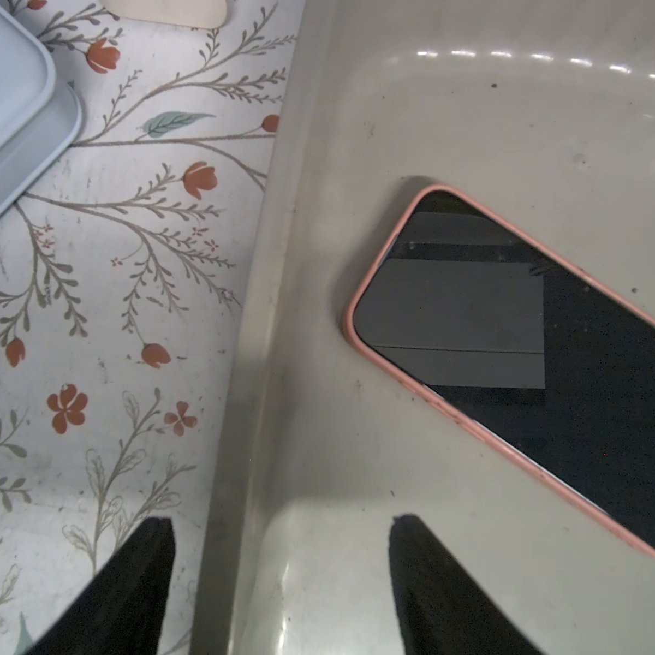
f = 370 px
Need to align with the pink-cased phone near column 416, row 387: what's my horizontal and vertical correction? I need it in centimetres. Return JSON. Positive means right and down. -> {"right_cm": 5.2, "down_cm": -0.7}
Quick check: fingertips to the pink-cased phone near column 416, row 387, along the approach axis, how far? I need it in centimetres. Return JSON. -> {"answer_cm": 5.0}
